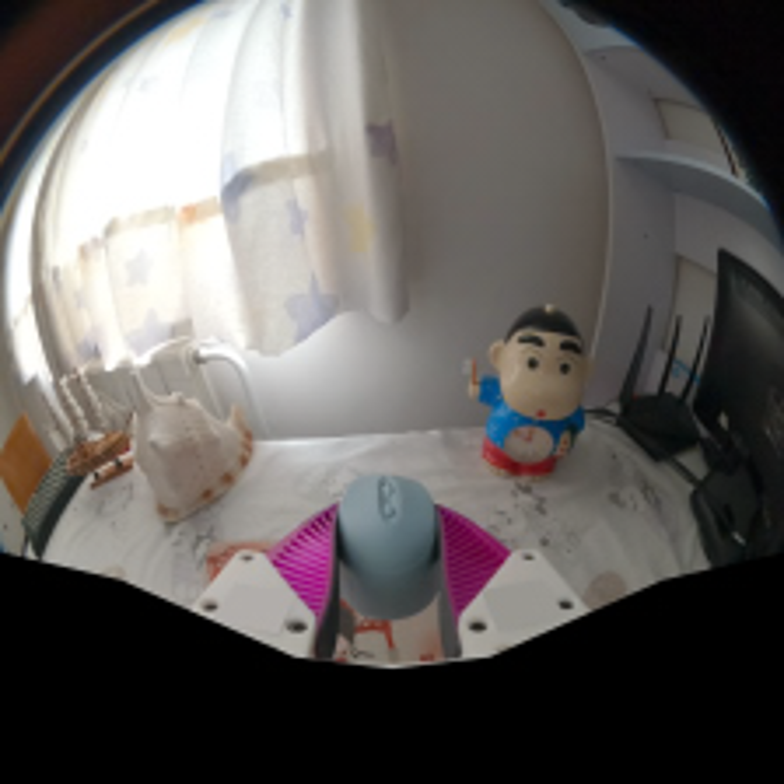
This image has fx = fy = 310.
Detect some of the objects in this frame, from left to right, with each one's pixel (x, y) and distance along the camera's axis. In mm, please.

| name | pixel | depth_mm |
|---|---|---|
| white radiator | [180, 365] | 563 |
| large conch seashell | [190, 456] | 326 |
| cartoon boy figurine | [533, 397] | 295 |

